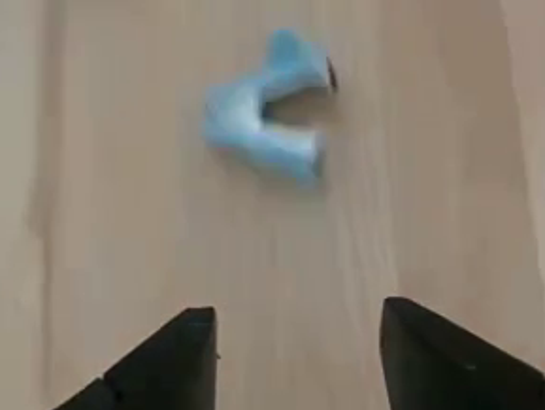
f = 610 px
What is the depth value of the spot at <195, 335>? around 8.7 centimetres
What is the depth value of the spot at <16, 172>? around 26.2 centimetres
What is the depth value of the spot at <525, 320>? around 21.1 centimetres
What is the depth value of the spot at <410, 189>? around 22.8 centimetres
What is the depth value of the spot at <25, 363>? around 24.1 centimetres
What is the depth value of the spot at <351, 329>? around 22.1 centimetres
